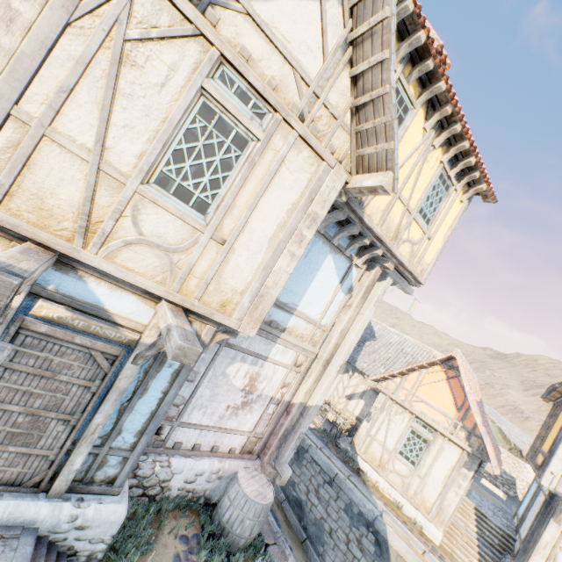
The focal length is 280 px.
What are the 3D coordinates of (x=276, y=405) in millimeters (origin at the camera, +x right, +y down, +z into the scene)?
(-117, 3014, 6816)

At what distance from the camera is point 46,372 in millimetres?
3377

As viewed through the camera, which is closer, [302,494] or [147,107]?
[147,107]

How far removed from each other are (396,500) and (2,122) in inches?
580

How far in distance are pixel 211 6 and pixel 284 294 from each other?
14.8 ft

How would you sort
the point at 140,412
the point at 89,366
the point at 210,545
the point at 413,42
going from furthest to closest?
the point at 210,545 → the point at 413,42 → the point at 140,412 → the point at 89,366

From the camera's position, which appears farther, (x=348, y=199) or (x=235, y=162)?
(x=348, y=199)

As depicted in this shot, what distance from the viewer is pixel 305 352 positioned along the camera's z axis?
6.77 meters

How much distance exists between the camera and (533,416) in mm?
69625

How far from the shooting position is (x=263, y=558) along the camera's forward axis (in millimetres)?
5730

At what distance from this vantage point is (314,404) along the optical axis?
7285 millimetres

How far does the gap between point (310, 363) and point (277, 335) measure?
146 cm

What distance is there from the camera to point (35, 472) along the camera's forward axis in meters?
3.58

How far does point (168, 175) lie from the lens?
11.0 feet

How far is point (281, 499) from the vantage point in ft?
38.1

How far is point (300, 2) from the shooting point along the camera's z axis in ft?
12.4

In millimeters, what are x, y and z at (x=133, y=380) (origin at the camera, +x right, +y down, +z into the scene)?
(-2059, 1395, 3934)

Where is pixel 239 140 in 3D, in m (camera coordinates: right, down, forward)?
(-0.54, -1.82, 3.63)

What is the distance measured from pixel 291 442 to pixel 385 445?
6.89 metres

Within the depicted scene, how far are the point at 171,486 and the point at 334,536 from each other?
315 inches

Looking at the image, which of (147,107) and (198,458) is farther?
(198,458)

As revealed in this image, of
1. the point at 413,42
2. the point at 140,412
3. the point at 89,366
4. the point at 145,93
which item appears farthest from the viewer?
the point at 413,42

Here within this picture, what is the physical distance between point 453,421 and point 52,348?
41.8 ft
